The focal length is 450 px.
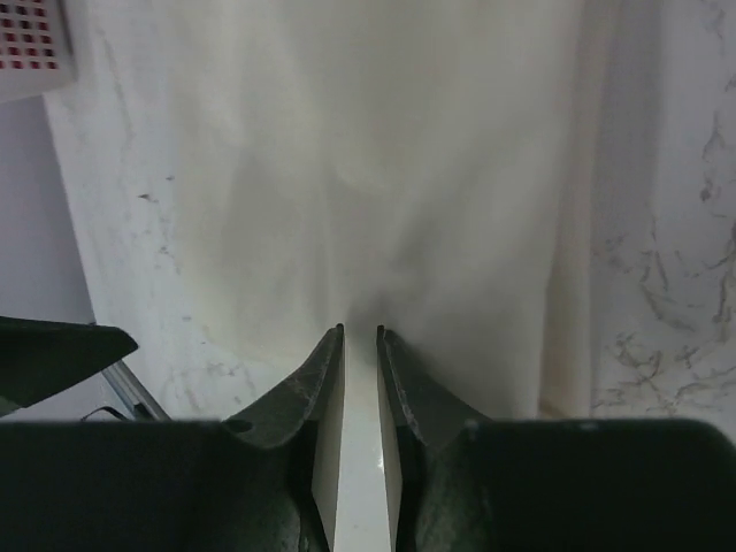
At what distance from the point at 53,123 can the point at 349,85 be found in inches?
20.38

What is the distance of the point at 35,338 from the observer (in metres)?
0.17

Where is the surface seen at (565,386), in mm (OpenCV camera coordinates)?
(70, 39, 158)

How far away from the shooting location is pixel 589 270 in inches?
5.55

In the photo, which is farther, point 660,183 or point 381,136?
point 381,136

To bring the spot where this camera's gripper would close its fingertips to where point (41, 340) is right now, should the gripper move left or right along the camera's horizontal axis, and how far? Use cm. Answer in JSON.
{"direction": "left", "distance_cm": 12.5}

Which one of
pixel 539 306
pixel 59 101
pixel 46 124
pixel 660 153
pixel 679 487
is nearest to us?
pixel 679 487

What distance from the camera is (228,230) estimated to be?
0.29 meters

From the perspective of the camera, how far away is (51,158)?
61.3cm

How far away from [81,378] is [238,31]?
7.17 inches

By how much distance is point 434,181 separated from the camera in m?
0.17

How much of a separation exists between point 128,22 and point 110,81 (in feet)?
0.23

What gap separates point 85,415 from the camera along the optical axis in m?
0.79

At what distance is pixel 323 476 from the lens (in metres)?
0.08

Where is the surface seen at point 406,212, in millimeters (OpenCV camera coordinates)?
(17, -26, 184)

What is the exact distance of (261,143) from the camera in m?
0.24

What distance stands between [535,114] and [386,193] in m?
0.07

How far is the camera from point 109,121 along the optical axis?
0.40 m

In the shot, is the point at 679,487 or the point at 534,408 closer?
the point at 679,487

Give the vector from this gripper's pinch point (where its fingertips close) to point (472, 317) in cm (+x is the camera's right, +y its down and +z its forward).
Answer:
(4.3, -0.5, 2.7)

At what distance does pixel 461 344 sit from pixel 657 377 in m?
0.07

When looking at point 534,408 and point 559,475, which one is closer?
point 559,475

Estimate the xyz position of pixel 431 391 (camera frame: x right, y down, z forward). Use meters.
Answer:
(0.014, 0.023, 0.092)

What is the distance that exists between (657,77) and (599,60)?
16 millimetres

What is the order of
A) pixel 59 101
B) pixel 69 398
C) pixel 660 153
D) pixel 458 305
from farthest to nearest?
1. pixel 69 398
2. pixel 59 101
3. pixel 458 305
4. pixel 660 153

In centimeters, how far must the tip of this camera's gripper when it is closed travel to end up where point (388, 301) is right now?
5.8

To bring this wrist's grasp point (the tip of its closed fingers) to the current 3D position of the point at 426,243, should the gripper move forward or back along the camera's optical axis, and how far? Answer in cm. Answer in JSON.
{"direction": "forward", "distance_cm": 3.2}
